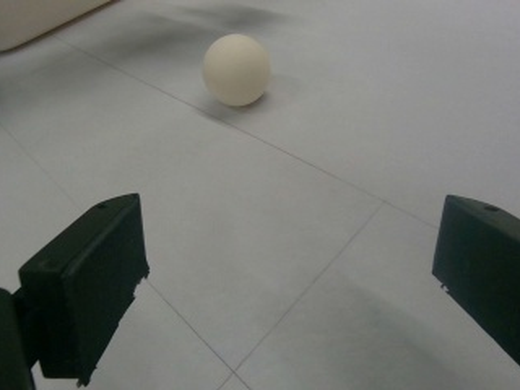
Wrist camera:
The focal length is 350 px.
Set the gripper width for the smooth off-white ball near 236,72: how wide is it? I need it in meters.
~0.038 m
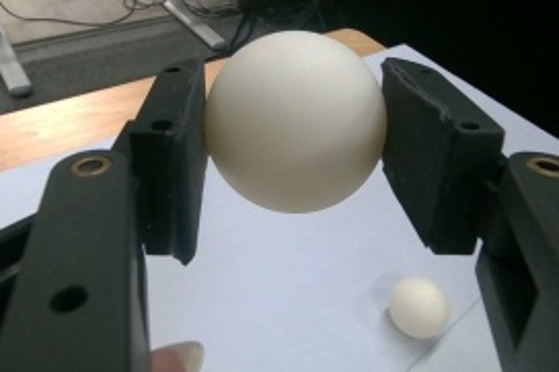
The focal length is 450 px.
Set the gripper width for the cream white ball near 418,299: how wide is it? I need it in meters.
~0.039 m
